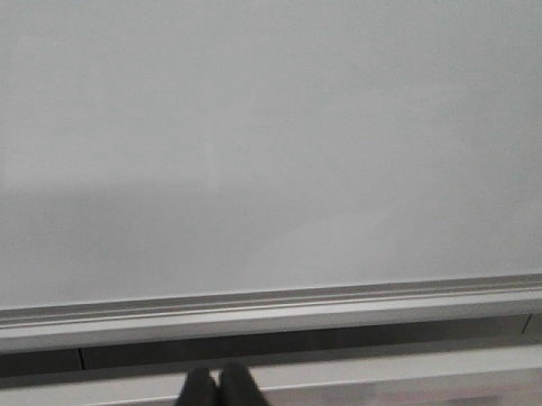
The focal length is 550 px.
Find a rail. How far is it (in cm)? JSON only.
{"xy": [217, 305], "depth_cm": 24.7}
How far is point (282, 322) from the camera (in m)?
0.245
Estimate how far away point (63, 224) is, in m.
0.239
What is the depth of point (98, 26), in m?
0.197
